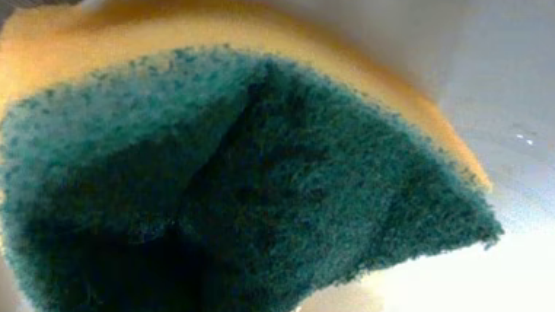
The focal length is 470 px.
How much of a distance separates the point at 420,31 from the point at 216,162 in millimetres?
40

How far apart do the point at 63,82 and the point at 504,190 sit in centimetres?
8.1

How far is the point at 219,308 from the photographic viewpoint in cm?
7.6

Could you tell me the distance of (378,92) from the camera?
7.7cm

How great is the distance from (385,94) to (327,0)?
0.058 ft

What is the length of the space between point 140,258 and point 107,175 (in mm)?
17

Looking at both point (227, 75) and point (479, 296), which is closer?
point (227, 75)

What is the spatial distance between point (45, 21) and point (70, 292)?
45 millimetres

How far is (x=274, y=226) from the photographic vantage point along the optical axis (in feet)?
0.250

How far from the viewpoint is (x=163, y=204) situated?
0.078 metres

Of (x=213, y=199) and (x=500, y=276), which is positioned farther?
(x=500, y=276)

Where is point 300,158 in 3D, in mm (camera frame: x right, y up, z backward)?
(3, 0, -74)

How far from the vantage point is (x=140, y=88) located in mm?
65

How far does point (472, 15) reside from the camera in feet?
0.265

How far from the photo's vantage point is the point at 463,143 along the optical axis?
0.292 ft

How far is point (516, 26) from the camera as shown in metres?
0.082

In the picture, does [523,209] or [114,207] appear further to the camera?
[523,209]

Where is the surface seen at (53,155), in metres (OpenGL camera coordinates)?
(-0.034, 0.000, -0.067)

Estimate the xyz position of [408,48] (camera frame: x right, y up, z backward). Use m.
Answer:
(0.022, 0.018, -0.082)

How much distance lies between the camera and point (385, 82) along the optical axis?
81mm

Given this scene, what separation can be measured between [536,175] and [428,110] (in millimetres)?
27
